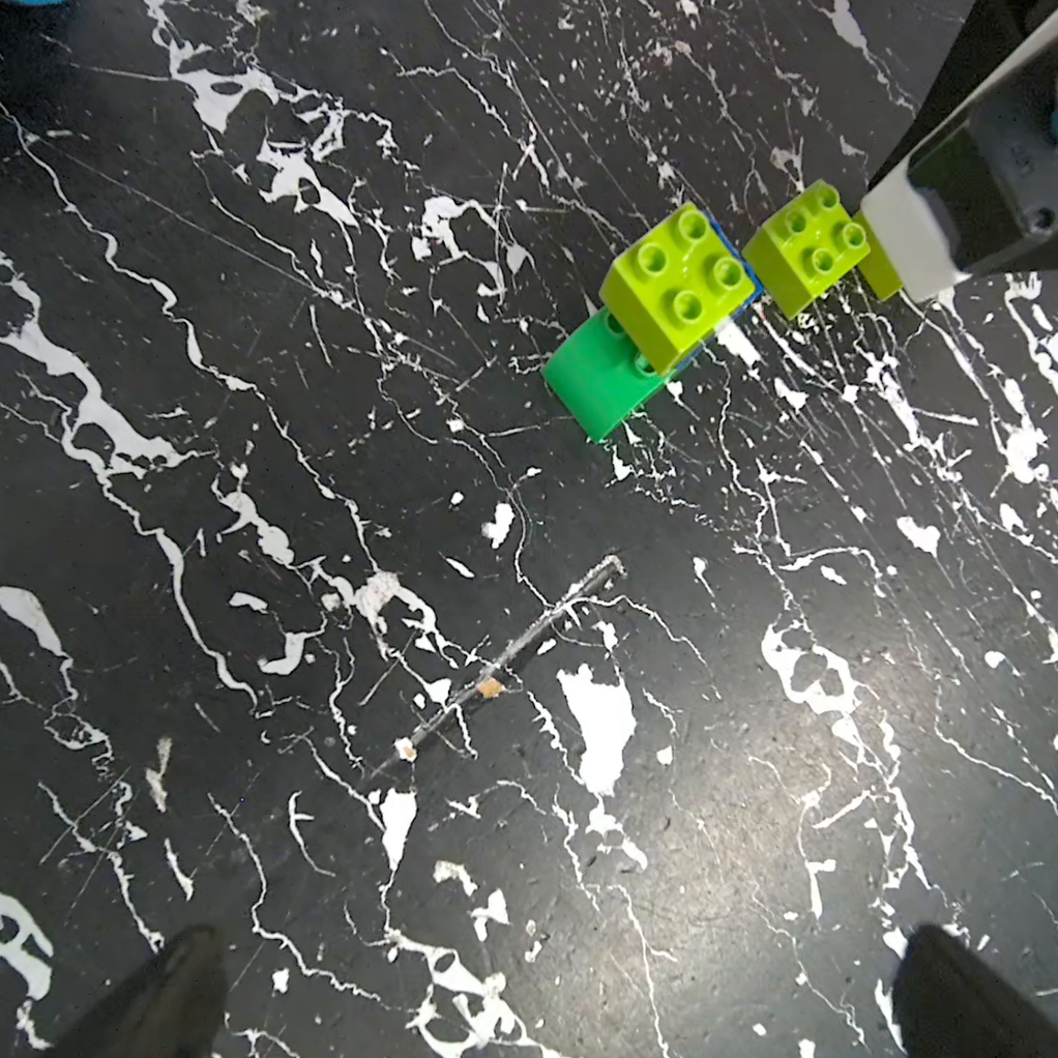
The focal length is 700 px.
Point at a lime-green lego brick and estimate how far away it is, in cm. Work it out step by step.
Position in the image: (675, 288)
Edges: (626, 329), (726, 246)
Size in the image = √((726 - 626)² + (329 - 246)²) = 130 px
Real size ≈ 3.6 cm
Depth = focal length × real size / size in the image = 700 × 3.6 / 130 = 19.4 cm
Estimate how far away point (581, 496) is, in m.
0.249
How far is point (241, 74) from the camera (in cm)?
24.1
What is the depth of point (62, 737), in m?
0.213
